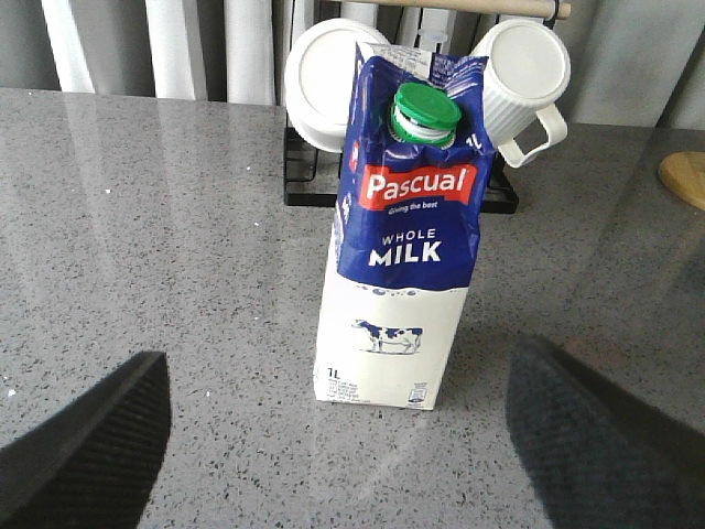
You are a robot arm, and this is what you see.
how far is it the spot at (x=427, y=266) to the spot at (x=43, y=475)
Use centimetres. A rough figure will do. The direct distance between the spot at (x=427, y=266) and the spot at (x=43, y=475) works out to 21 cm.
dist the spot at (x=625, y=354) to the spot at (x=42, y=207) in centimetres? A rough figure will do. The distance separating the spot at (x=625, y=354) and the spot at (x=42, y=207) is roughly 47 cm.
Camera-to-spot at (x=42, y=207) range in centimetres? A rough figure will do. Along the camera's viewing axis, the spot at (x=42, y=207) is 46 cm out.
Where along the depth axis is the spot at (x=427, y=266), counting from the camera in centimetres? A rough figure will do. The spot at (x=427, y=266) sits 26 cm from the camera.
